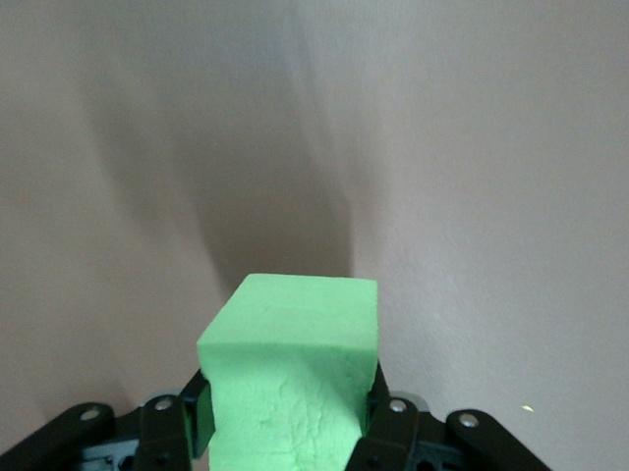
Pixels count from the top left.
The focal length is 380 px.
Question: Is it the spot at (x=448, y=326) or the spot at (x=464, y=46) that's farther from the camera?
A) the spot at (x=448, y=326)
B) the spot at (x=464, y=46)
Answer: A

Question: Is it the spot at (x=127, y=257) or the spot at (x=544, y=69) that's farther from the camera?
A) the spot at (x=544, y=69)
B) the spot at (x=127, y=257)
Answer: B

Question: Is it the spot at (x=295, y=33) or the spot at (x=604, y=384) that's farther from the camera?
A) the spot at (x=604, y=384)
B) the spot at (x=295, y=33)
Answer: A

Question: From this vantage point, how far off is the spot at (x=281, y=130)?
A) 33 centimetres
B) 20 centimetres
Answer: B

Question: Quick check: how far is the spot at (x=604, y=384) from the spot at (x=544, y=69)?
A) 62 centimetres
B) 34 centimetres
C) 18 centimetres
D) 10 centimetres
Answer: C

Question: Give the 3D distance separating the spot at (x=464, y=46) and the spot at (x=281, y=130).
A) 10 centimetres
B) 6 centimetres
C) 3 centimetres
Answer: A

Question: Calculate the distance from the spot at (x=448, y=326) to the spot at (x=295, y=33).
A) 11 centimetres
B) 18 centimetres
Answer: B

